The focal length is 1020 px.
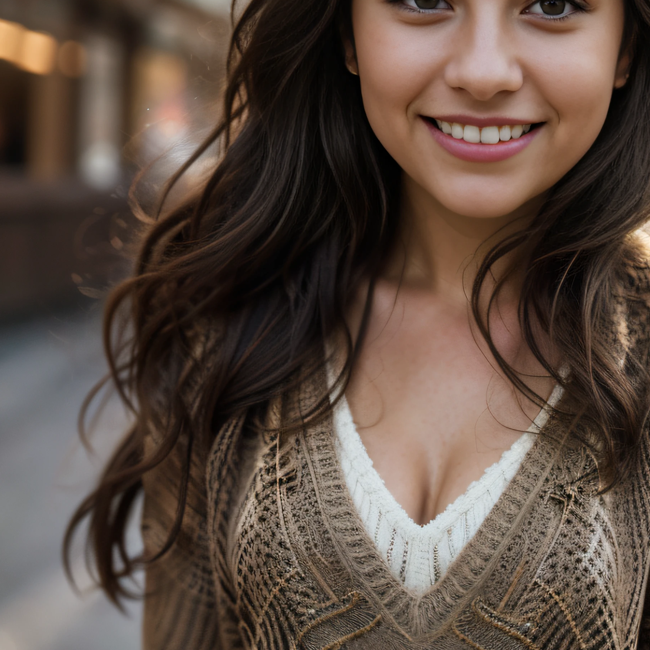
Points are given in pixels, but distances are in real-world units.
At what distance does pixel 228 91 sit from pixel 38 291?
8099 mm

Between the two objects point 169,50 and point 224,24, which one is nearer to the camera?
point 224,24

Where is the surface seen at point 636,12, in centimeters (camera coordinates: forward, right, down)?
(120, 37, -37)

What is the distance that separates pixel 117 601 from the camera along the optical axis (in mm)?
1619

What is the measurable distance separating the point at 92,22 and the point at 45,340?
4.78m

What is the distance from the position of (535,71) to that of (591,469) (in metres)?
0.46

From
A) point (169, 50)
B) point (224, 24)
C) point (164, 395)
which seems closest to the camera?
point (164, 395)

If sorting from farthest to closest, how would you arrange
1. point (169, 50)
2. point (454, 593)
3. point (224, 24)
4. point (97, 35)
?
point (169, 50) → point (97, 35) → point (224, 24) → point (454, 593)

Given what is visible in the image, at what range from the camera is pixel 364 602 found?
3.90ft

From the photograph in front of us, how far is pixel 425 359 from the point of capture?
1338mm

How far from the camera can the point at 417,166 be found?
1.18 meters

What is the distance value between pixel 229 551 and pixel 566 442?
44 cm

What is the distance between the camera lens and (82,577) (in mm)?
4412

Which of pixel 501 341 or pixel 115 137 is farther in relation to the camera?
pixel 115 137

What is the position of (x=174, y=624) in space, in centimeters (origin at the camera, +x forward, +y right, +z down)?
(141, -20, 41)

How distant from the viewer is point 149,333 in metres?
1.43

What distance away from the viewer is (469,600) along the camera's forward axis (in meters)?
1.15

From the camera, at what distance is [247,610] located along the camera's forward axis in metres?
1.28

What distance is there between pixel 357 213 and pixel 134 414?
0.43 m

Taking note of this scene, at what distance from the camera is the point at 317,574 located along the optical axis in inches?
47.6

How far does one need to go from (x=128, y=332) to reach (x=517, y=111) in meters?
1.58

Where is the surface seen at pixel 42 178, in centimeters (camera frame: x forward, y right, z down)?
(1047, -287, -149)

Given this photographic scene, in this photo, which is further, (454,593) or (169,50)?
(169,50)
